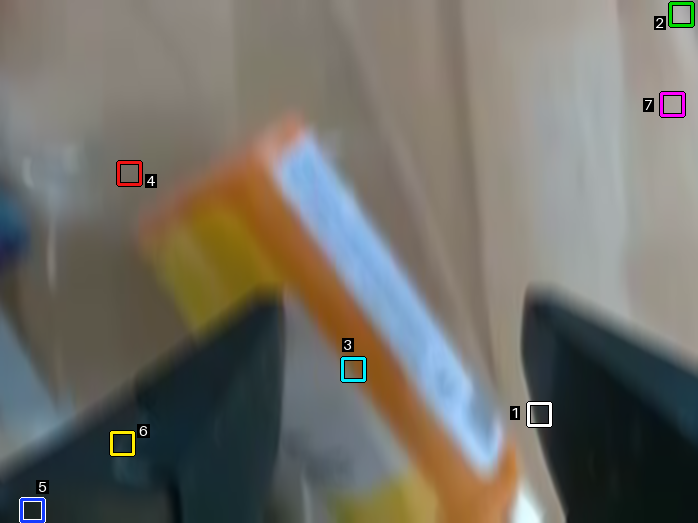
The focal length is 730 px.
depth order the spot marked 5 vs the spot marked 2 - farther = the spot marked 2
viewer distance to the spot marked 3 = 0.118 metres
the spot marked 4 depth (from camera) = 0.142 metres
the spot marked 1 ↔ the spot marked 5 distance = 0.081 metres
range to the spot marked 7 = 0.170 metres
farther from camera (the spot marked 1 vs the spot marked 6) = the spot marked 1
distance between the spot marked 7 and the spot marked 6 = 0.151 metres
